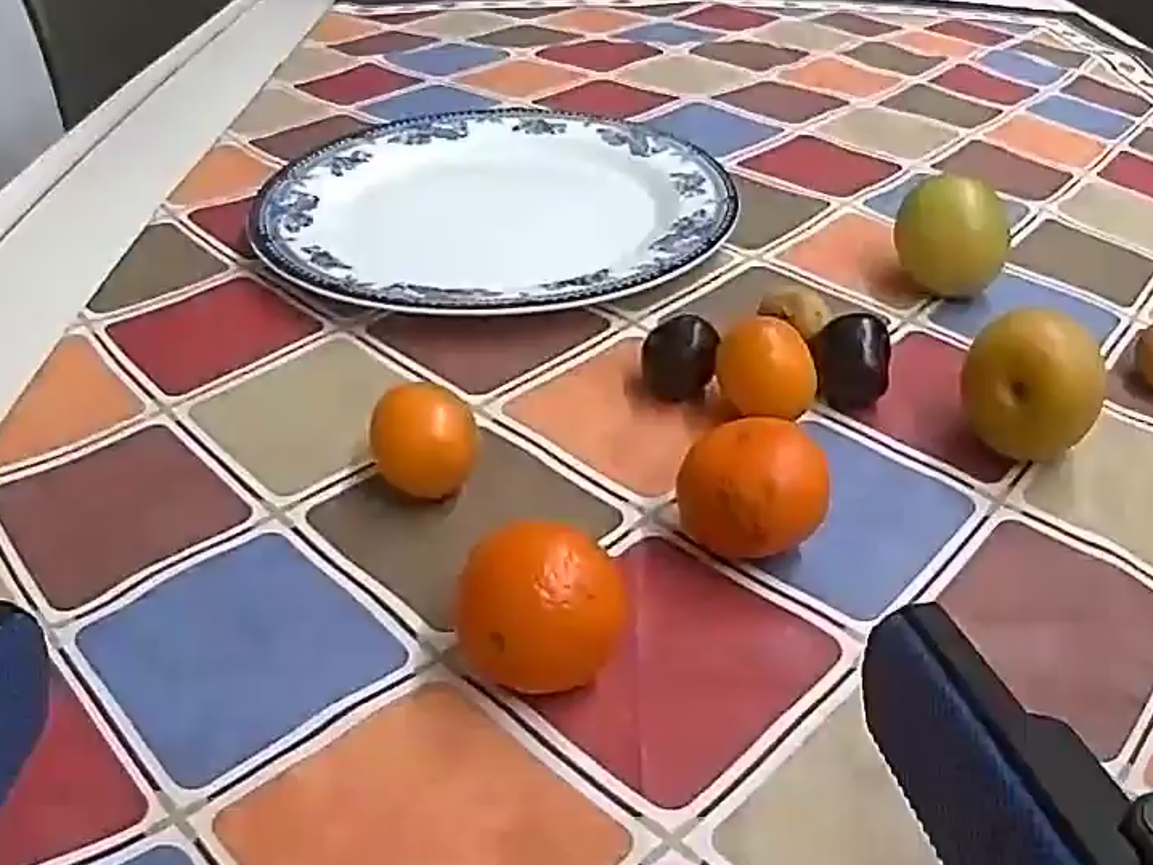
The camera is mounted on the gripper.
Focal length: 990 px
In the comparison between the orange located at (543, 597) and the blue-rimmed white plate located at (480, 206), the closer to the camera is the orange.
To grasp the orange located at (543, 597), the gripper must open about 3.9 cm.
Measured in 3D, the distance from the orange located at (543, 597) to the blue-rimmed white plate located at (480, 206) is 27.2 cm.
